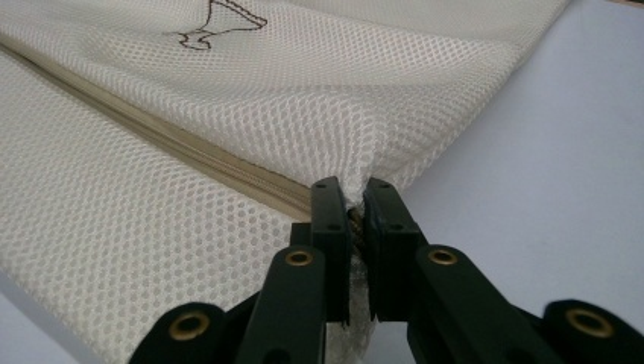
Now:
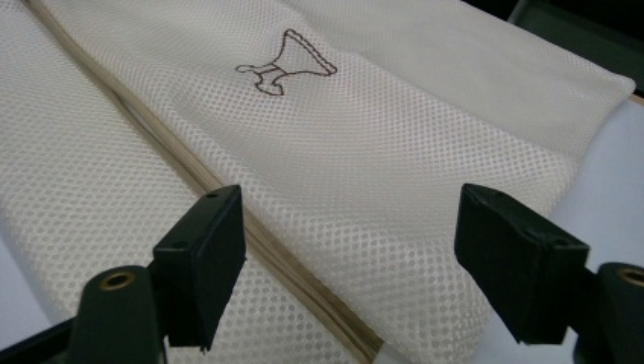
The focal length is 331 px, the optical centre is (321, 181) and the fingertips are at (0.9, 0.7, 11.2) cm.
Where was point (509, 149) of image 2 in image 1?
[446, 47]
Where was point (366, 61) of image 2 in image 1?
[294, 5]
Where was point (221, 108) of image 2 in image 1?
[139, 57]
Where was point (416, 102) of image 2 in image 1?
[349, 29]
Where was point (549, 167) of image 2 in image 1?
[489, 52]
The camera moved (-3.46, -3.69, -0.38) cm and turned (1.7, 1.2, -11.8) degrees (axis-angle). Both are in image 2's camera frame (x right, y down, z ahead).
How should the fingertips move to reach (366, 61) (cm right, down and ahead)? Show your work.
In image 1: (294, 5)
Lens distortion: small
Corrected for the turn = (294, 5) rotated by (-1.7, -1.2, 11.8) degrees = (323, 15)
Parallax in y = 15 - 61 = -46 px
Pixels from centre = 15 - 181 = -166 px
Depth = (focal length * move down - pixels from centre * move ahead) / parallax = (331 * (-3.69) - (-166) * (-0.38)) / (-46) = (-1221.39 - 63.08) / (-46) = -1284.47 / (-46) = 27.9 cm
Right of the camera = (x - centre x) * depth / focal length = (366 - 321) * 27.9 / 331 = 3.8 cm
Down from the camera = (y - centre y) * depth / focal length = (61 - 181) * 27.9 / 331 = -10.1 cm
From the fingertips = (right, down, depth) - fingertips = (3.8, -10.1, 27.9) - (0.9, 0.7, 11.2) = (2.9, -10.8, 16.7) cm
Between the fingers? no
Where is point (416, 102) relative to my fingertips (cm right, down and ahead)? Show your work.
In image 1: (349, 29)
Lens distortion: small
Corrected for the turn = (349, 29) rotated by (-1.7, -1.2, 11.8) degrees = (371, 49)
Parallax in y = 49 - 102 = -53 px
Pixels from centre = 49 - 181 = -132 px
Depth = (focal length * move down - pixels from centre * move ahead) / parallax = (331 * (-3.69) - (-132) * (-0.38)) / (-53) = (-1221.39 - 50.16) / (-53) = -1271.55 / (-53) = 24.0 cm
Right of the camera = (x - centre x) * depth / focal length = (416 - 321) * 24.0 / 331 = 6.9 cm
Down from the camera = (y - centre y) * depth / focal length = (102 - 181) * 24.0 / 331 = -5.7 cm
From the fingertips = (right, down, depth) - fingertips = (6.9, -5.7, 24.0) - (0.9, 0.7, 11.2) = (6.0, -6.4, 12.8) cm
Between the fingers? no
